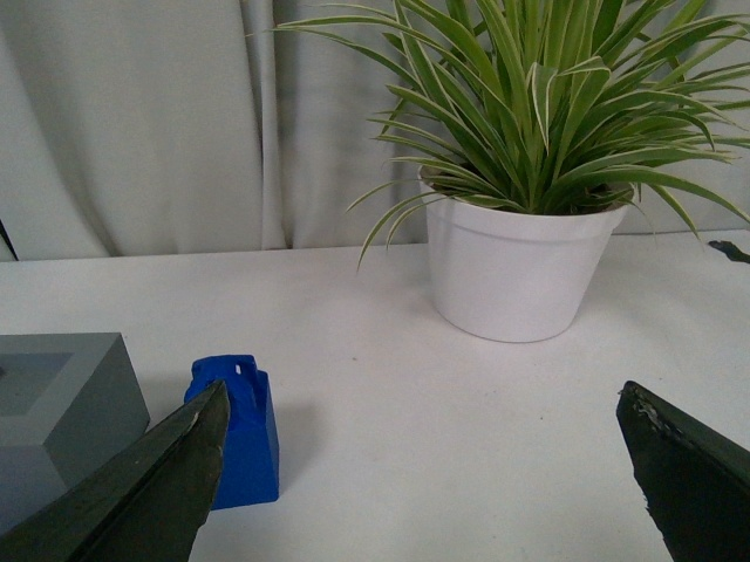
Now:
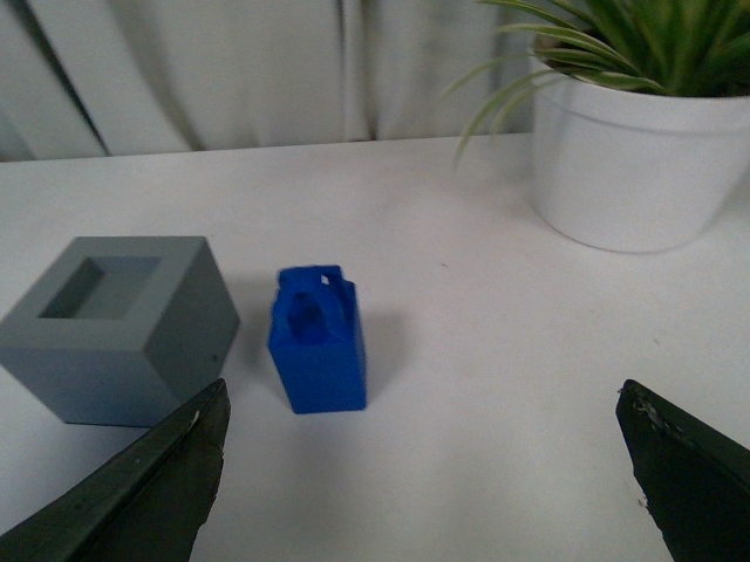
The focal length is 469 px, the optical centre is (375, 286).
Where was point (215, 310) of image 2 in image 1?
[124, 407]
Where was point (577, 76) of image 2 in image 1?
[455, 197]
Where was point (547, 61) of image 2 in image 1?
[433, 185]
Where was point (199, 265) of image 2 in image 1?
[112, 360]
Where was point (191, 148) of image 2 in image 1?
[108, 254]
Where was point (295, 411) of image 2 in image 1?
hidden
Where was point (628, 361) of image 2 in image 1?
[519, 436]
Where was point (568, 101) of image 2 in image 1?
[451, 216]
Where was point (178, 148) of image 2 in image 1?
[94, 253]
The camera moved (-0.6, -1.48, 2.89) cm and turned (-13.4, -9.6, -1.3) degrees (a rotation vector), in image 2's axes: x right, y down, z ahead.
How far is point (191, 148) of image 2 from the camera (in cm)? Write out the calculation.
In image 1: (108, 254)
Lens distortion: small
Corrected for the turn = (108, 254) rotated by (13.4, 9.6, 1.3) degrees = (197, 142)
Parallax in x = 197 - 191 = 6 px, too small to triangulate
Depth ≈ 56.3 cm
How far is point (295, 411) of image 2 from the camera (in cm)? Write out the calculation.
In image 1: hidden, so can't triangulate
Depth ≈ 28.4 cm
